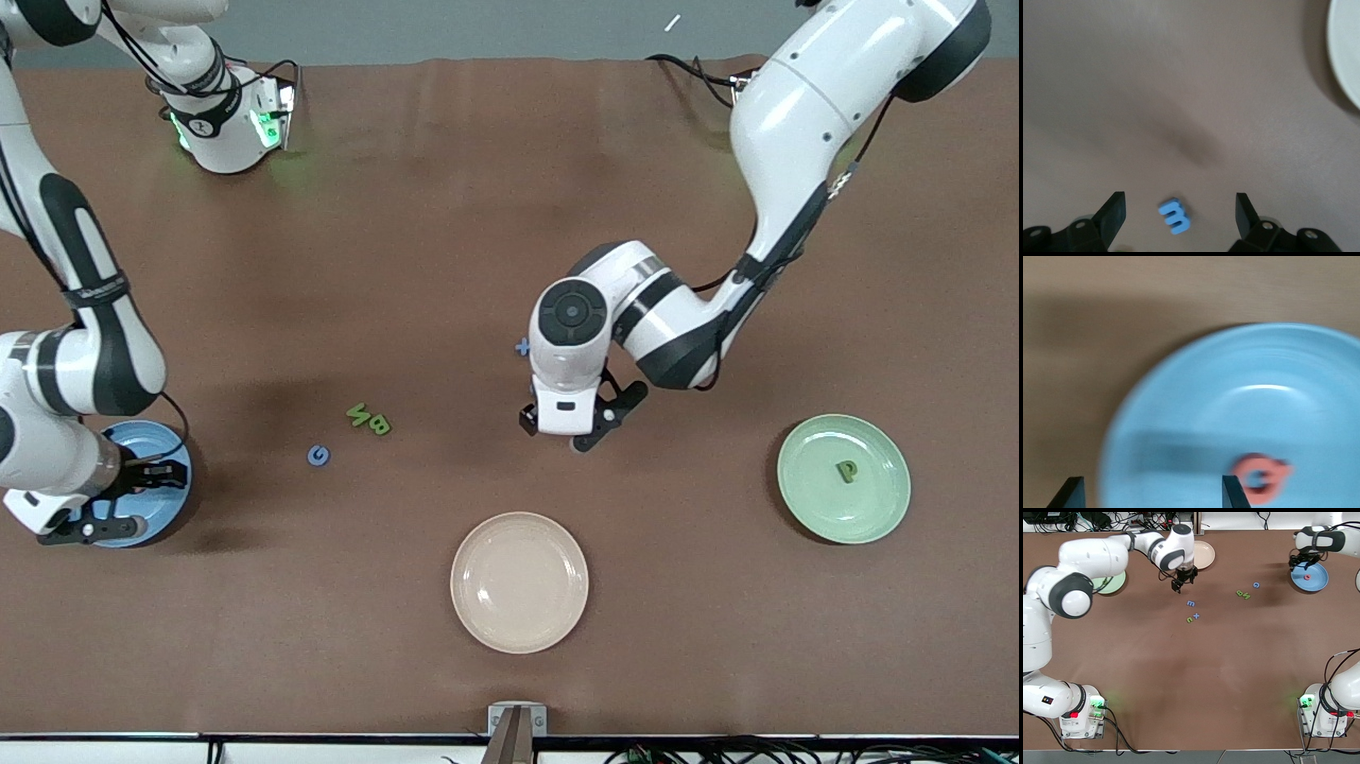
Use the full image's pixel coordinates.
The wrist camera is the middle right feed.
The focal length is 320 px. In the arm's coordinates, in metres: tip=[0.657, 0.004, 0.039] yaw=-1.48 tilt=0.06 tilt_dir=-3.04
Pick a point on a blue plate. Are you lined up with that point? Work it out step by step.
Blue plate: at (1277, 388)
Spot straight below the gripper: (1155, 459)
Offset right in the image ≈ 0.076 m
Offset up in the image ≈ 0.043 m
Image right, in the arm's axes = (cos(yaw), sin(yaw)) = (cos(-1.48), sin(-1.48)) = (0.091, -0.996)
Image up, in the arm's axes = (-sin(yaw), cos(yaw)) = (0.996, 0.091)
Move = offset right × image right + offset up × image up = 0.076 × (0.091, -0.996) + 0.043 × (0.996, 0.091) = (0.050, -0.072) m
Target = tip + move = (0.657, 0.004) + (0.050, -0.072) = (0.707, -0.068) m
Distance to move = √(0.050² + (-0.072)²) = 0.088 m
Lined up (within 0.02 m)? 0.088 ≥ 0.02, so no
